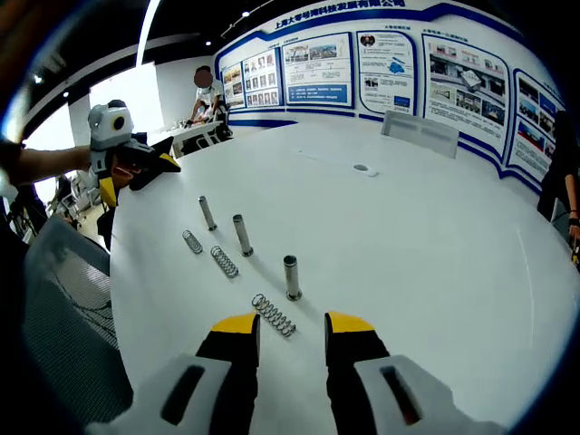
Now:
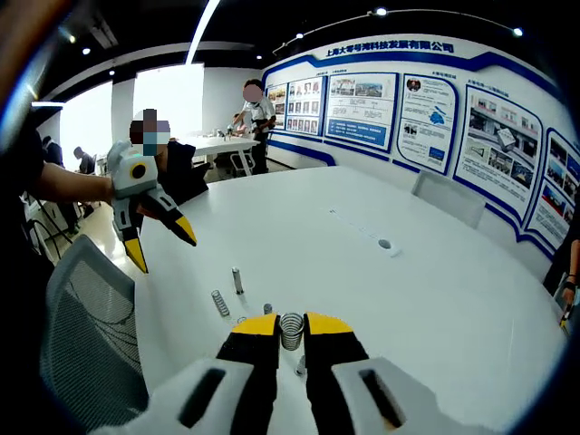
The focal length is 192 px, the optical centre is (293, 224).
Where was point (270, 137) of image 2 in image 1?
[232, 117]
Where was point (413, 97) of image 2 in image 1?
[369, 51]
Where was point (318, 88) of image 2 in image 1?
[272, 60]
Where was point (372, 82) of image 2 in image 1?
[325, 45]
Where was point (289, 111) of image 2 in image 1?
[247, 89]
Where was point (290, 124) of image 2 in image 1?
[250, 101]
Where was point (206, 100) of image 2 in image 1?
[162, 96]
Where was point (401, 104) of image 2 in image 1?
[358, 60]
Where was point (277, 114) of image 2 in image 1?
[235, 94]
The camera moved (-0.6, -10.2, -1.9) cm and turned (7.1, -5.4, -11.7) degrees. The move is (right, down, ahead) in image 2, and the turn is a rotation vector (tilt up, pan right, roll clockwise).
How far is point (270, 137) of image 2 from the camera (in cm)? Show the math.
Same point in image 1: (232, 117)
Lens distortion: too large to triangulate
Depth ≈ 422.5 cm
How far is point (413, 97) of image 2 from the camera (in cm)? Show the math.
Same point in image 1: (369, 51)
Lens distortion: too large to triangulate
Depth ≈ 144.0 cm
